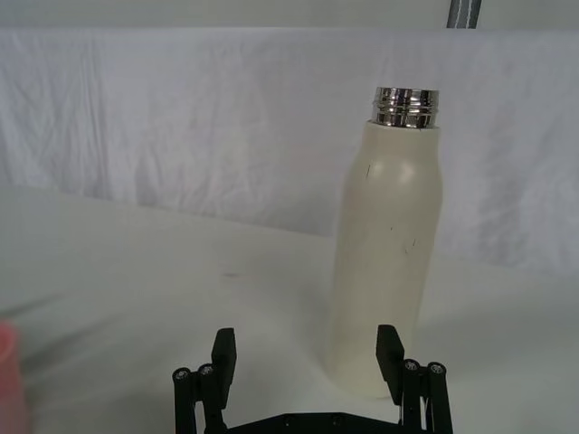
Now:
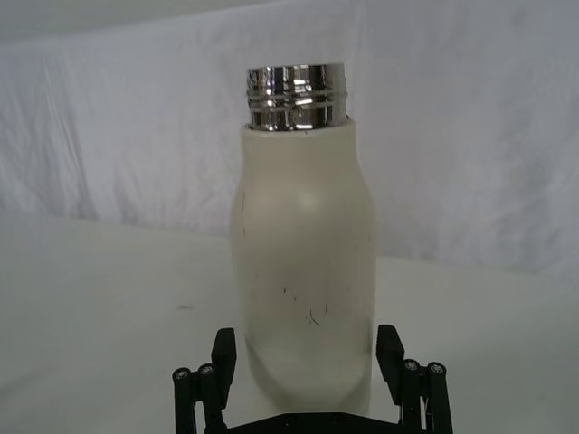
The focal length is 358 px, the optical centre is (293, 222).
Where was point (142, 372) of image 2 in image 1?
[209, 318]
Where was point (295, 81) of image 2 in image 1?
[411, 98]
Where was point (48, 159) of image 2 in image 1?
[70, 141]
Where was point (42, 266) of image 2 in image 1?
[80, 236]
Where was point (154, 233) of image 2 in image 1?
[180, 216]
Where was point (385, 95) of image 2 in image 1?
hidden
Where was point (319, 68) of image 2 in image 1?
[427, 92]
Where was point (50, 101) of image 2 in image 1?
[82, 87]
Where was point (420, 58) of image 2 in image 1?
[430, 86]
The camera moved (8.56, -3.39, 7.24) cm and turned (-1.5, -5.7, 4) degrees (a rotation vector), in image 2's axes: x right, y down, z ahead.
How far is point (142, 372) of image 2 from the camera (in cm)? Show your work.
Match in image 1: (209, 318)
Lens distortion: small
With the camera's turn undone = (209, 318) rotated by (1.5, 5.7, -4) degrees = (253, 311)
Disparity in x = 253 - 142 = 111 px
Pixels from centre = 253 - 293 = -40 px
Depth = (focal length * move right - pixels from centre * move ahead) / disparity = (358 * 8.56 - (-40) * 7.24) / 111 = (3064.48 - (-289.6)) / 111 = 3354.08 / 111 = 30.2 cm
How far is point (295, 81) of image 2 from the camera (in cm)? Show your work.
Match in image 1: (411, 98)
Lens distortion: small
With the camera's turn undone = (411, 98) rotated by (1.5, 5.7, -4) degrees = (443, 73)
Disparity in x = 443 - 295 = 148 px
Pixels from centre = 443 - 293 = 150 px
Depth = (focal length * move right - pixels from centre * move ahead) / disparity = (358 * 8.56 - 150 * 7.24) / 148 = (3064.48 - 1086) / 148 = 1978.48 / 148 = 13.4 cm
